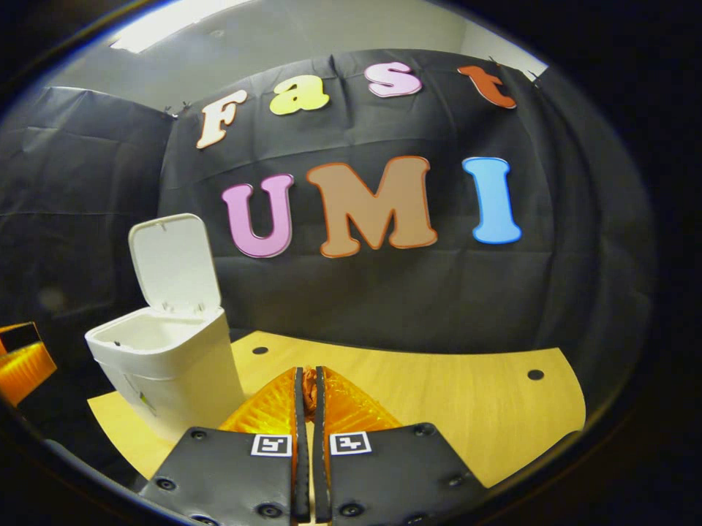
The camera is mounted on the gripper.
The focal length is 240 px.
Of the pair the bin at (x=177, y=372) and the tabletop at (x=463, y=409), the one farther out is the tabletop.
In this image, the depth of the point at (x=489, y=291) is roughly 64 centimetres.
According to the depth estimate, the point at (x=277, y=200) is 76 centimetres from the camera.
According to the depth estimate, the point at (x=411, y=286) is 70 centimetres from the camera.
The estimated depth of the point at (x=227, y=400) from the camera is 28 centimetres.
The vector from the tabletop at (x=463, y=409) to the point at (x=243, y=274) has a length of 84 centimetres.
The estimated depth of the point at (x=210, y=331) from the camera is 26 centimetres.
